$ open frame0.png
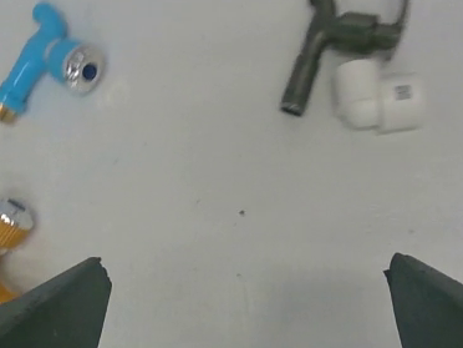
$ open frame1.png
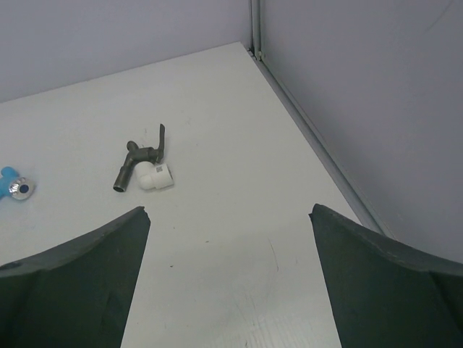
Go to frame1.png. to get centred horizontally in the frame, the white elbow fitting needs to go right.
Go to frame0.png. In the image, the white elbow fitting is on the right.
